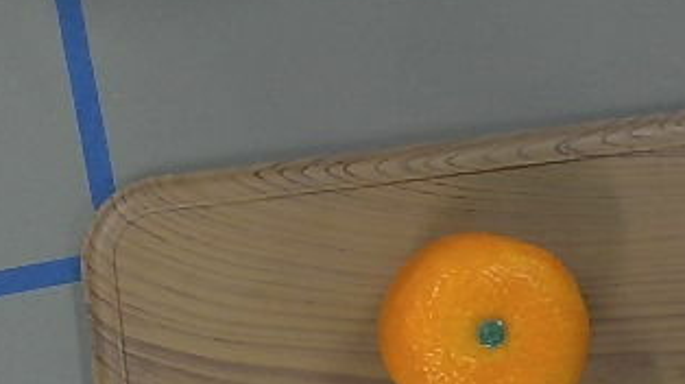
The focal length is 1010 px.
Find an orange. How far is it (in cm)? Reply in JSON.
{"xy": [481, 324], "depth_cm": 32.8}
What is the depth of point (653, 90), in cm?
39.4
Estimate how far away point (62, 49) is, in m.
0.402
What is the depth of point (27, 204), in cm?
39.8
